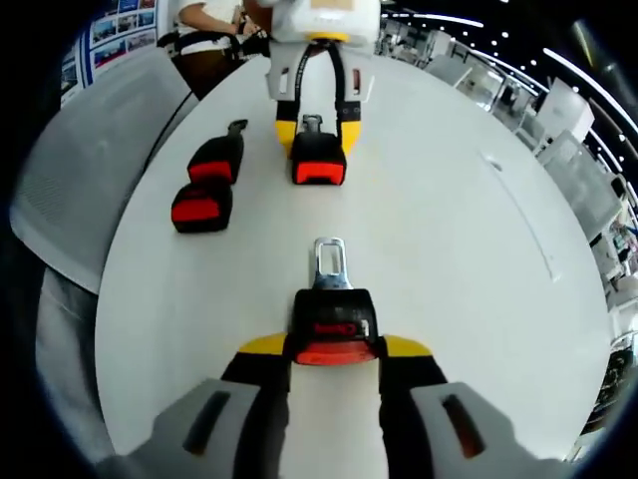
**Question:** Work out how far point (389,106) is from the camera's viewpoint. Report lengths in millimeters. Tell me briefly.
**Answer:** Point (389,106) is at a depth of 356 millimetres.

**Question:** the depth at point (336,202), in millimeters? Tell me briefly.
**Answer:** Point (336,202) sits 192 millimetres from the camera.

**Question:** Give the range difference of point (285,191) relative to point (187,375). Report lengths in millimeters. Use a full sentence.
**Answer:** The front-to-back separation from point (187,375) back to point (285,191) is 91 millimetres.

**Question:** Estimate the real-world distance between point (389,106) and point (348,199). Report lengths in millimeters. Use a full sentence.
**Answer:** Taking depth into account, point (389,106) and point (348,199) are 313 millimetres apart.

**Question:** What's the depth to point (348,199), in millimeters? Tell me briefly.
**Answer:** Point (348,199) sits 196 millimetres from the camera.

**Question:** Need depth of point (474,354) from the camera. Report lengths in millimeters. Tell me briefly.
**Answer:** Judging by eye, point (474,354) is 127 millimetres from the camera.

